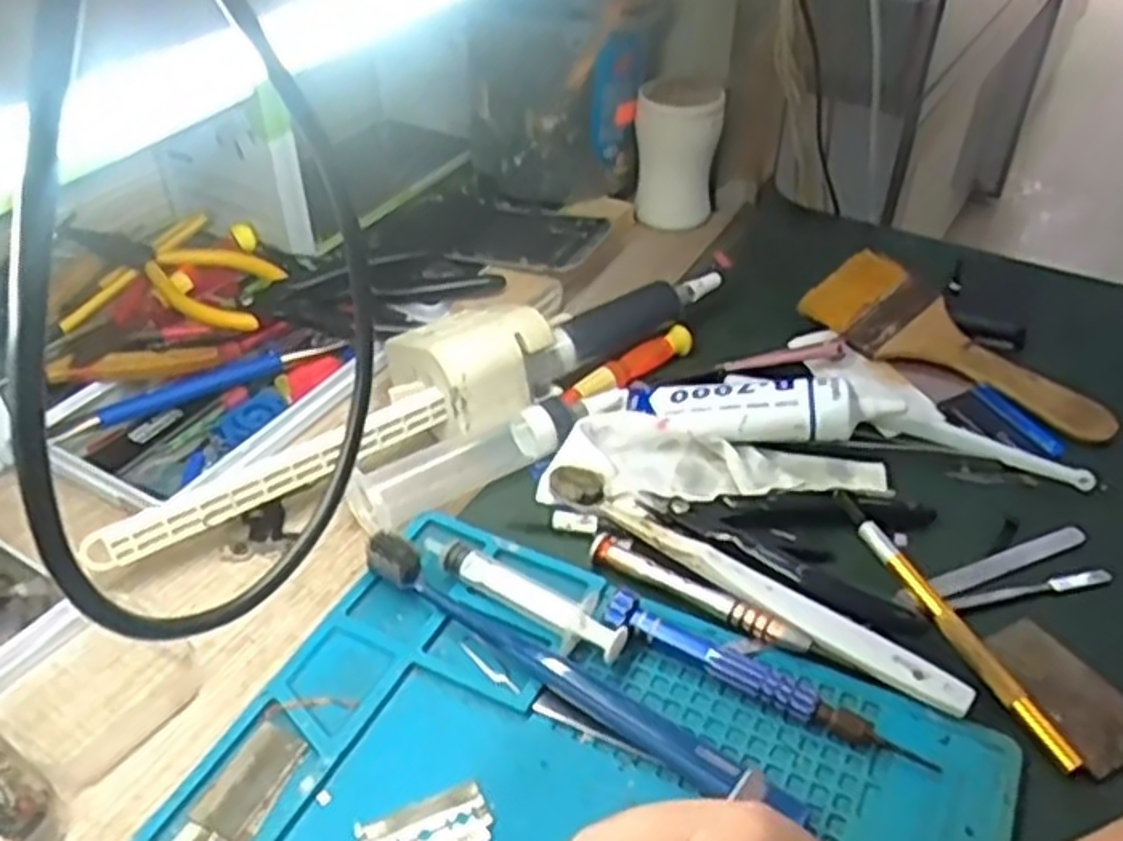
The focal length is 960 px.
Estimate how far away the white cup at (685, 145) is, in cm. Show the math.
Opposite edges: (683, 78), (671, 231)
Real span across the line of sight ≈ 9.8 cm
Span in the image = √((683 - 671)² + (231 - 78)²) = 153 px
Depth = focal length · real span / span in the image = 960 · 9.8 / 153 = 61.5 cm
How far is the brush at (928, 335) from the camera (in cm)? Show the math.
Opposite edges: (834, 269), (1105, 442)
Real span across the line of sight ≈ 16.6 cm
Span in the image = √((1105 - 834)² + (442 - 269)²) = 322 px
Depth = focal length · real span / span in the image = 960 · 16.6 / 322 = 49.5 cm
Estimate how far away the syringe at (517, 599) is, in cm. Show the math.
Opposite edges: (425, 539), (623, 649)
Real span across the line of sight ≈ 8.8 cm
Span in the image = √((623 - 425)² + (649 - 539)²) = 227 px
Depth = focal length · real span / span in the image = 960 · 8.8 / 227 = 37.2 cm
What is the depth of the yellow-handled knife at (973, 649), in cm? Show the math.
Opposite edges: (835, 494), (1080, 771)
Real span across the line of sight ≈ 14.3 cm
Span in the image = √((1080 - 835)² + (771 - 494)²) = 370 px
Depth = focal length · real span / span in the image = 960 · 14.3 / 370 = 37.1 cm
